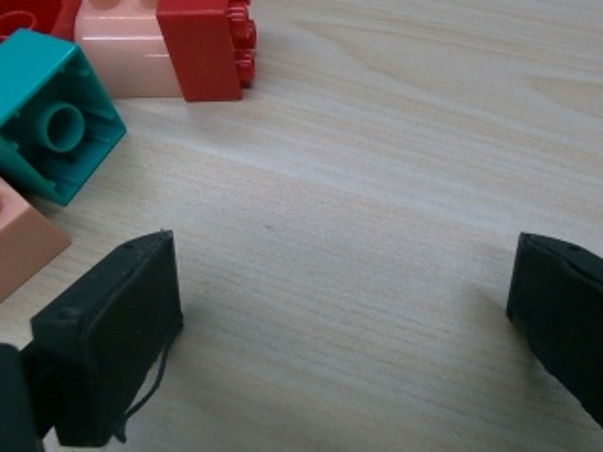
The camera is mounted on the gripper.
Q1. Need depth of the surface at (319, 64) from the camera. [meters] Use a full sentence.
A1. From the lens, the surface at (319, 64) is about 0.146m away.

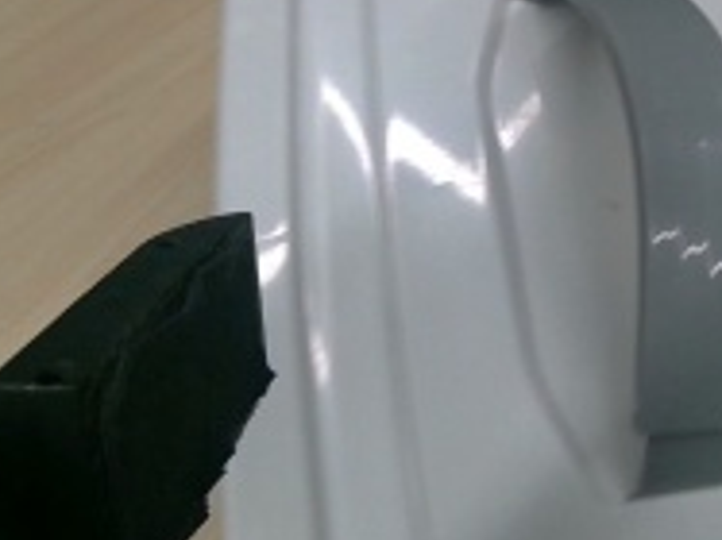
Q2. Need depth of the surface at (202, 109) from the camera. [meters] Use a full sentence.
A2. From the lens, the surface at (202, 109) is about 0.366m away.

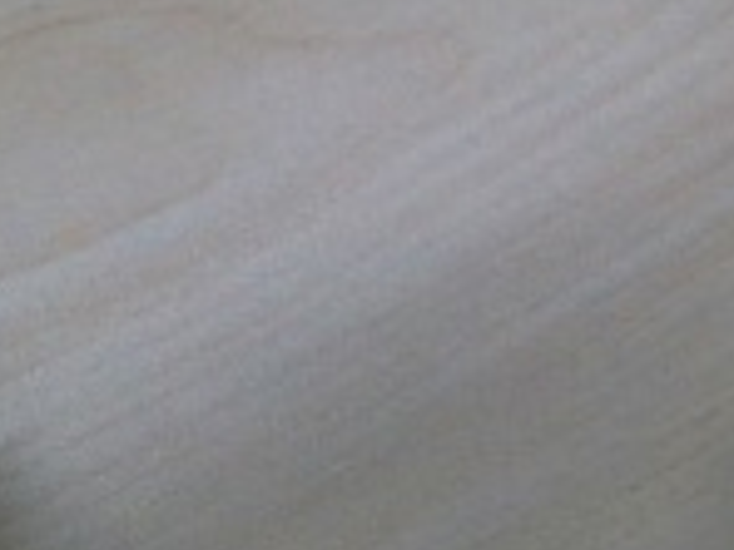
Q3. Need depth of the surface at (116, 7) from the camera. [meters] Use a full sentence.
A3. From the lens, the surface at (116, 7) is about 0.128m away.

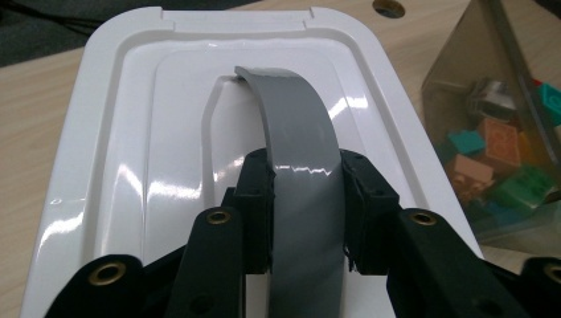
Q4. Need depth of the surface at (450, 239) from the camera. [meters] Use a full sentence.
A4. From the lens, the surface at (450, 239) is about 0.062m away.

